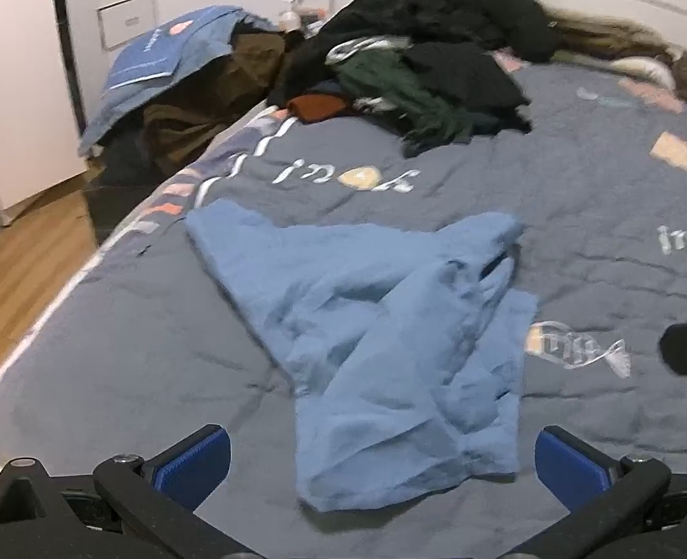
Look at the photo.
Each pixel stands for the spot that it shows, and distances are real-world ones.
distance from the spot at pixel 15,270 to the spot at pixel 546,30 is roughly 184.5 cm
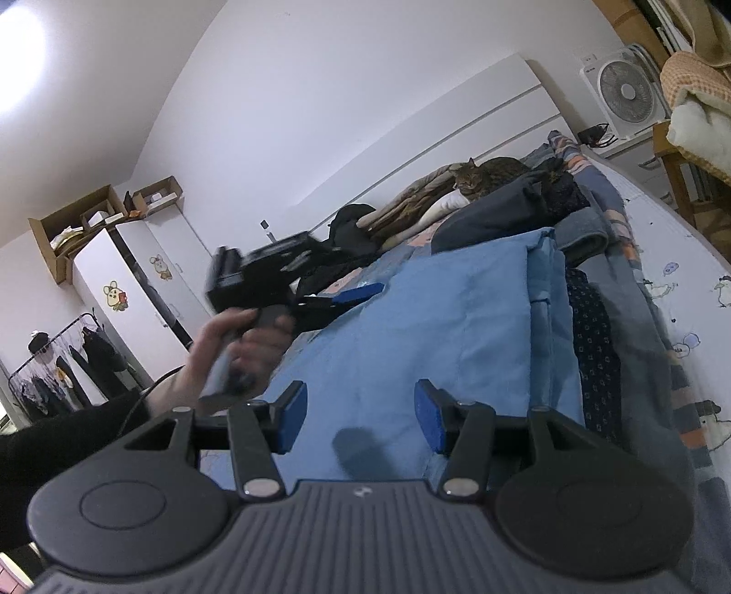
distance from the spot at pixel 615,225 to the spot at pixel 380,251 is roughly 108.1 cm
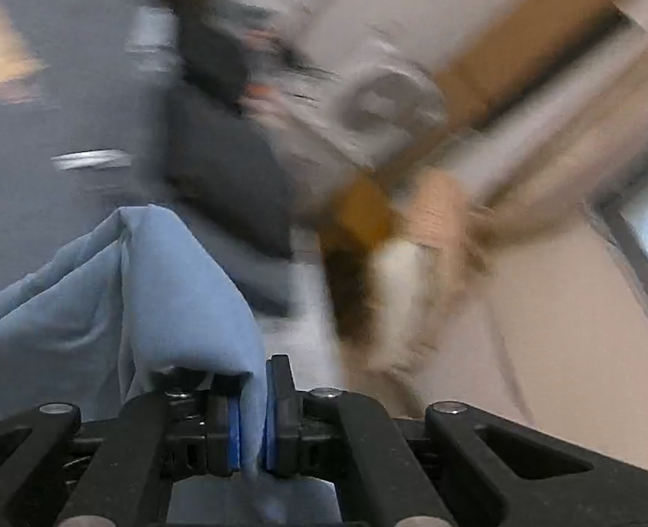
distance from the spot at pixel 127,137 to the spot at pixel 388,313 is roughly 83.7 cm
